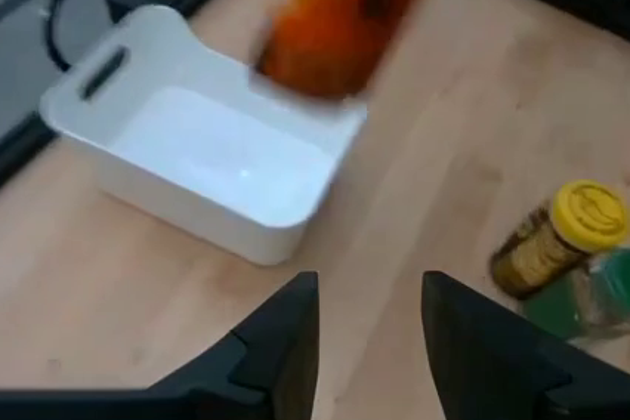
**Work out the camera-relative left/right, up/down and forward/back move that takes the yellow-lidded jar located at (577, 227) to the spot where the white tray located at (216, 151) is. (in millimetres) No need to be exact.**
249 left, then 62 up, then 111 forward

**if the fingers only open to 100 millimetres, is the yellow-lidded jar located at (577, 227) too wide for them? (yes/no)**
No

